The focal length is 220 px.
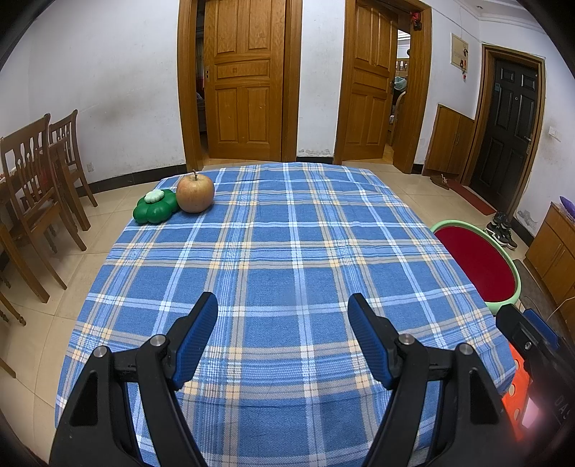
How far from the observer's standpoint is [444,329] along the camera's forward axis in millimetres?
191

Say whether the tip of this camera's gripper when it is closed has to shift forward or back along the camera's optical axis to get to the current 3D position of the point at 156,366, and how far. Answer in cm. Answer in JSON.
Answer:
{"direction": "back", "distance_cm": 7.4}

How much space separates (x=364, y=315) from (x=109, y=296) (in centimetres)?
28.7

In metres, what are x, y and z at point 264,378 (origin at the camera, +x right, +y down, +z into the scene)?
(-0.017, 0.122, 0.162)

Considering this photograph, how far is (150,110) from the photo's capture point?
4.503ft

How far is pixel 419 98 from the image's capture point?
5.238ft

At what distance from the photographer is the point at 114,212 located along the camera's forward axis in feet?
4.558

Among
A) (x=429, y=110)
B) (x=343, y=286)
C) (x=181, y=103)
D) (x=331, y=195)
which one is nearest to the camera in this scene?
(x=343, y=286)

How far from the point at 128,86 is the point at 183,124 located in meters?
0.682

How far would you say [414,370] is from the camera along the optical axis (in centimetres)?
5.4

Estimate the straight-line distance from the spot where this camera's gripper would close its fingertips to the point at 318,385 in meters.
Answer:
0.101

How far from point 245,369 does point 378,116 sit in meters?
2.663

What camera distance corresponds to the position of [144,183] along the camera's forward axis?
69.56 inches

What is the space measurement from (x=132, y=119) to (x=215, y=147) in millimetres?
943

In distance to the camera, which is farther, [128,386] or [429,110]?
[429,110]

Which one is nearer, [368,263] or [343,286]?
[343,286]

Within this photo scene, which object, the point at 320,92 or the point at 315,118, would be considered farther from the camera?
the point at 315,118

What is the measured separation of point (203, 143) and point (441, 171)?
2.836m

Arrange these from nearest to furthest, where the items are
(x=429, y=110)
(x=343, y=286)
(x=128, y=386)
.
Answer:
(x=128, y=386)
(x=343, y=286)
(x=429, y=110)

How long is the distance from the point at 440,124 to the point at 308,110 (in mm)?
1516

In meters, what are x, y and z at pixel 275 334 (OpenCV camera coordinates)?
(-0.009, 0.093, 0.198)

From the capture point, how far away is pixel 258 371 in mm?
167

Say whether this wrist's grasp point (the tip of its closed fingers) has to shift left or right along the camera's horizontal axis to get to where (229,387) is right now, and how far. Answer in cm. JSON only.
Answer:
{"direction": "left", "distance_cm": 4.7}

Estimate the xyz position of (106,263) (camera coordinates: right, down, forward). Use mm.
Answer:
(-267, 38, 251)

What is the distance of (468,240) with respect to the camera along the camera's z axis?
386 mm

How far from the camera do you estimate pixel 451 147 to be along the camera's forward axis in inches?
74.97

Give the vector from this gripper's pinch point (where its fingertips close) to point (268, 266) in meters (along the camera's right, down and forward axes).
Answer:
(-0.019, 0.001, 0.138)
